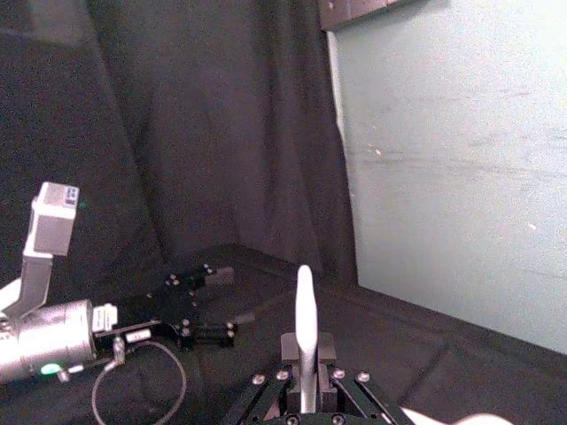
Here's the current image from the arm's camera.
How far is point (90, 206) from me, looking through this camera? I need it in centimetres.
I'd estimate 71.5 centimetres.
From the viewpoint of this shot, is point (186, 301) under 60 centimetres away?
yes
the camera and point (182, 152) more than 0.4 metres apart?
yes
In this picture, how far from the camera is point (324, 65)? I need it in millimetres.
Estimated at 848 millimetres.
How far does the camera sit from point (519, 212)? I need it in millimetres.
It's 651 millimetres away.
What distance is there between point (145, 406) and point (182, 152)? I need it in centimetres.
The distance is about 54.7 centimetres.
